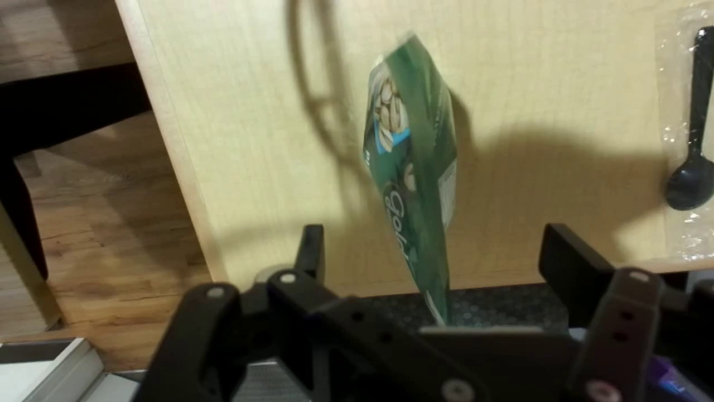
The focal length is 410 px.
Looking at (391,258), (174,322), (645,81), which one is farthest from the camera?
(391,258)

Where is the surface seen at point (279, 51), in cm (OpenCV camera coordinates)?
(-6.1, -11.3, 30.9)

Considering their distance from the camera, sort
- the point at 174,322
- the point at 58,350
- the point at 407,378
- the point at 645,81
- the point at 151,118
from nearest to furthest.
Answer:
the point at 407,378, the point at 174,322, the point at 645,81, the point at 151,118, the point at 58,350

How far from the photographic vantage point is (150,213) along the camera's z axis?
4.188 feet

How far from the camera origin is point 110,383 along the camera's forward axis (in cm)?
154.8

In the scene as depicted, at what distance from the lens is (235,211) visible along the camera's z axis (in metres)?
0.37

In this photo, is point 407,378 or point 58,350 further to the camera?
point 58,350

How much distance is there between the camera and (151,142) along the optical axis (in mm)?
1175

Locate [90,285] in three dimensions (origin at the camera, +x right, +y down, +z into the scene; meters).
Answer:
(-0.926, 0.286, 1.409)

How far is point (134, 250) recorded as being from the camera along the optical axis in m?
1.34

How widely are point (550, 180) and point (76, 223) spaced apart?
4.738ft

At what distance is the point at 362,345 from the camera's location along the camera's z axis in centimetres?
8.3

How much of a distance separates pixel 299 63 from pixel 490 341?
26.8cm

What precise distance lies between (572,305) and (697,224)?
28.0 cm

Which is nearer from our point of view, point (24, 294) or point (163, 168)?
point (24, 294)

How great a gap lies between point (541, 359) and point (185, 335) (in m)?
0.08

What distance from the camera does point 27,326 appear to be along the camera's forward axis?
408 mm

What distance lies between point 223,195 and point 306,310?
286mm

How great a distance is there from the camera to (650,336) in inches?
3.38

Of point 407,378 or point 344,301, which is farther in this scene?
point 344,301

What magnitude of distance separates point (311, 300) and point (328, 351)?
0.57 inches

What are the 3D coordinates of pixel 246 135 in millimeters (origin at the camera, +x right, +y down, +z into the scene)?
(-94, -55, 338)

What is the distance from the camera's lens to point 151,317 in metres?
1.45
